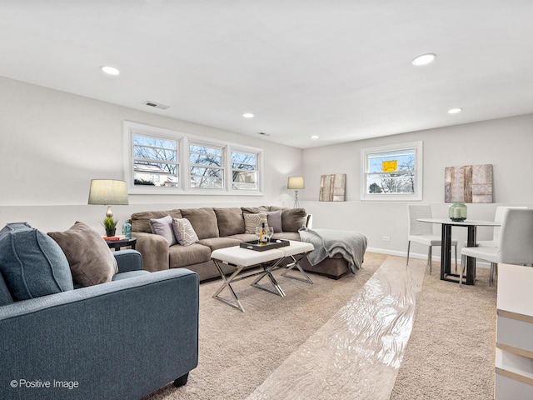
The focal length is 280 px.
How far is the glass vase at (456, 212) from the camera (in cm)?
363.9
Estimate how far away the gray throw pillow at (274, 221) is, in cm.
490.6
